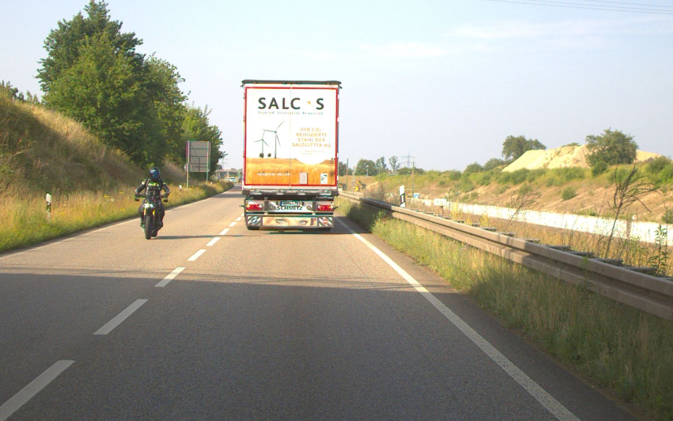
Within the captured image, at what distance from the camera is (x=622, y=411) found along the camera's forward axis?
9.55m

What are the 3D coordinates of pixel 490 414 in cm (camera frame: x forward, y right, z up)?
(936, 100, -132)

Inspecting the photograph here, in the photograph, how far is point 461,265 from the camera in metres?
20.7

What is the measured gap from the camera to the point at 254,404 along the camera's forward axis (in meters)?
9.73

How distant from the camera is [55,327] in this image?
570 inches

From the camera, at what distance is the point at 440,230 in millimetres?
29299

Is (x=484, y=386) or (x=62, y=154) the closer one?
(x=484, y=386)

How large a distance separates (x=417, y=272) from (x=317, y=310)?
6.84 meters

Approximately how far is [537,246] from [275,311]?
10.5 ft

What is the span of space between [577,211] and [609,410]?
6.53 meters

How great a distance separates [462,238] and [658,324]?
1376 cm

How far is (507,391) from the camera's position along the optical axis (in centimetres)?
1047

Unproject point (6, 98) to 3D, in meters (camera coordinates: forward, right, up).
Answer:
(70.48, -16.29, 5.49)

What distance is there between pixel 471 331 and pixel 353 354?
88.1 inches

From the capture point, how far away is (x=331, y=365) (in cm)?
1180

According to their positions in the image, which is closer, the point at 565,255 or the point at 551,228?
the point at 565,255

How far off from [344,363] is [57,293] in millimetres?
7620

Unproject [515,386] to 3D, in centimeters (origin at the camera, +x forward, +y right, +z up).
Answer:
(1077, 134, -130)

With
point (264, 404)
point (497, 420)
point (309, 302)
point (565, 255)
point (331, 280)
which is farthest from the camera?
point (331, 280)

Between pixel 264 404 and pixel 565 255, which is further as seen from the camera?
pixel 565 255

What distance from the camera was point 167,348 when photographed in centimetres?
1280

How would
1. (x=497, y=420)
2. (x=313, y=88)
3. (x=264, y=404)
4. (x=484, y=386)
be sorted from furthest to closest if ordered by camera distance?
(x=313, y=88) → (x=484, y=386) → (x=264, y=404) → (x=497, y=420)

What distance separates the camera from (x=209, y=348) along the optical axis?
12.9m
